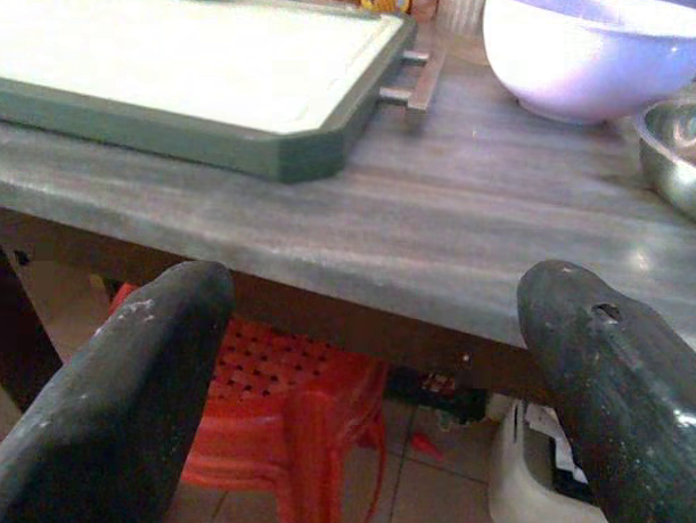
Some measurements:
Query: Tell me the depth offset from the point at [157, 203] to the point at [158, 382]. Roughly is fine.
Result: -121 millimeters
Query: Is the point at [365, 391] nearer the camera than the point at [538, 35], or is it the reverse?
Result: the point at [538, 35]
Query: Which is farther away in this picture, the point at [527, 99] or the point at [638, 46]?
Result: the point at [527, 99]
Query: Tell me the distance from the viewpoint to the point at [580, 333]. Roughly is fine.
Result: 78 millimeters
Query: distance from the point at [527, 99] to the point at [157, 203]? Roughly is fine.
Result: 230 millimeters
